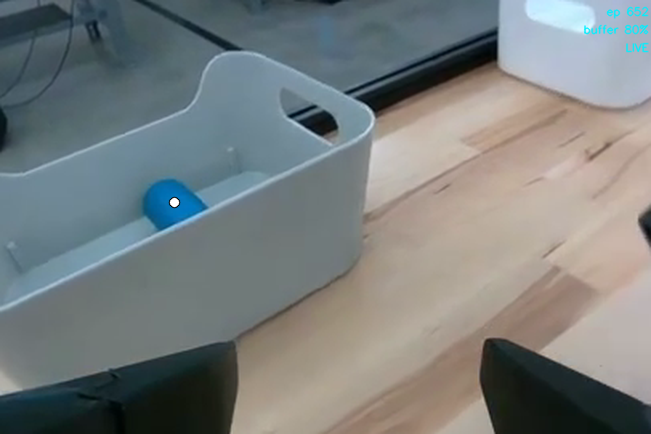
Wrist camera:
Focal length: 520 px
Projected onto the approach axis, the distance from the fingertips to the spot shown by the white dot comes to 21.1 centimeters.
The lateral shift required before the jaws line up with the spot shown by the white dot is 9.3 centimeters to the left.
